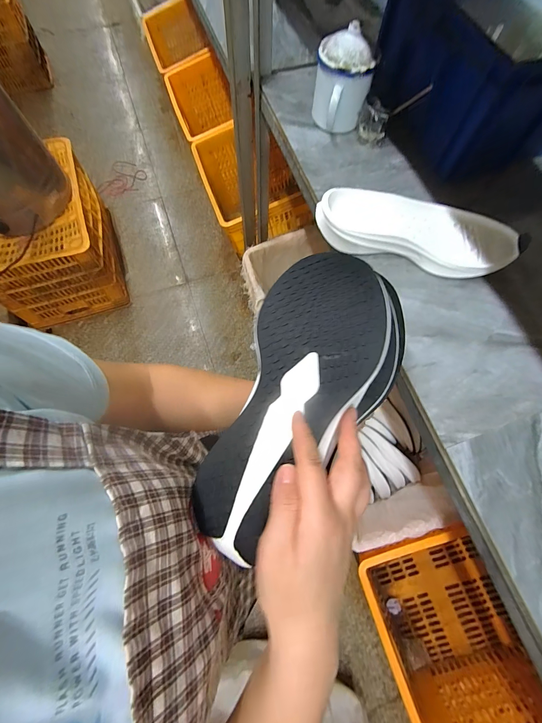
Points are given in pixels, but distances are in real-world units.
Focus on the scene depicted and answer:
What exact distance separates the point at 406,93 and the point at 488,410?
21.84 inches

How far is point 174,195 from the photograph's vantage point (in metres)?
1.802

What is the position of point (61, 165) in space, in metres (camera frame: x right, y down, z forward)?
(-0.918, -0.860, 1.325)

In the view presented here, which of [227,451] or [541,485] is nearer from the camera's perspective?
[227,451]

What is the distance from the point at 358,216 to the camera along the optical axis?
47.3 cm

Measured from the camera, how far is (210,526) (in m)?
0.249

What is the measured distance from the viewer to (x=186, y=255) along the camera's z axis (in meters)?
1.644

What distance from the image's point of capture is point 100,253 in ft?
4.204

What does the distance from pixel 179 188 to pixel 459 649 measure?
240.5cm

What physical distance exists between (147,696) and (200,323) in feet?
4.706

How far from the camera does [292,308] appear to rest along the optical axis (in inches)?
10.81

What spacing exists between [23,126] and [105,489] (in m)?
1.502

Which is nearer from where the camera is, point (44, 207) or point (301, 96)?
point (301, 96)

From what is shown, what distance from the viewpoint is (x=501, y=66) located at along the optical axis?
16.04 inches

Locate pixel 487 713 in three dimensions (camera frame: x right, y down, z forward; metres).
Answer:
(0.551, 0.898, 0.770)

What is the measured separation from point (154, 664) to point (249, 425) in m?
0.147

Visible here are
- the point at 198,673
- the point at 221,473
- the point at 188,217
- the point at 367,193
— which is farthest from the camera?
the point at 188,217

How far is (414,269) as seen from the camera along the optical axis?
47.6 centimetres

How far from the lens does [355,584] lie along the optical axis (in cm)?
110.2

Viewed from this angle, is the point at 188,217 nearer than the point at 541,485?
No

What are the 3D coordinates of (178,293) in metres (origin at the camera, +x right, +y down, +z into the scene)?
(-0.487, -0.357, 1.586)

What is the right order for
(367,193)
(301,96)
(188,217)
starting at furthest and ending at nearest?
(188,217), (301,96), (367,193)

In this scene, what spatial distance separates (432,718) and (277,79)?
1577 mm
